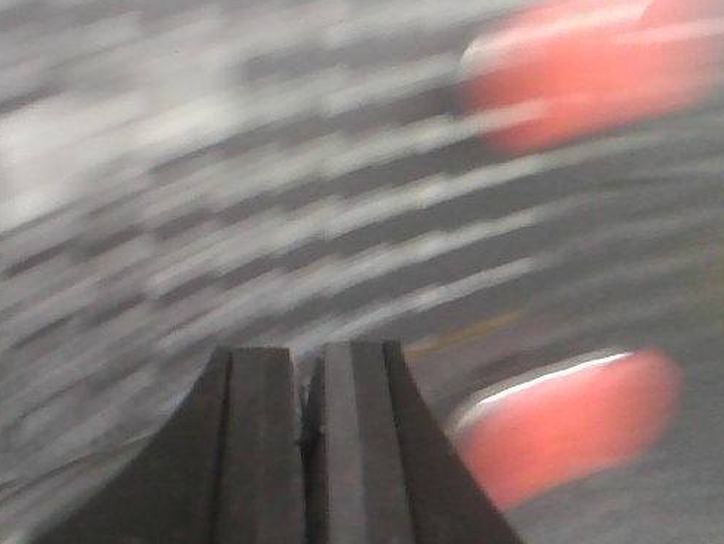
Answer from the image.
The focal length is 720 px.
[request] Estimate depth: pixel (480,140).
(A) 18.9 centimeters
(B) 12.2 centimeters
[reply] (A)
[request] What is the true 3D distance from pixel (131,328) to pixel (480,140)?
(A) 9.9 centimeters
(B) 59.3 centimeters
(C) 32.7 centimeters
(D) 18.0 centimeters
[reply] (A)
[request] Estimate the distance between the camera and pixel (623,235).
(A) 11.3 centimeters
(B) 90.4 centimeters
(C) 45.2 centimeters
(D) 22.6 centimeters
[reply] (D)
[request] distance from camera to pixel (369,30)?
(A) 4.9 centimeters
(B) 9.0 centimeters
(C) 30.2 centimeters
(D) 16.5 centimeters
[reply] (D)
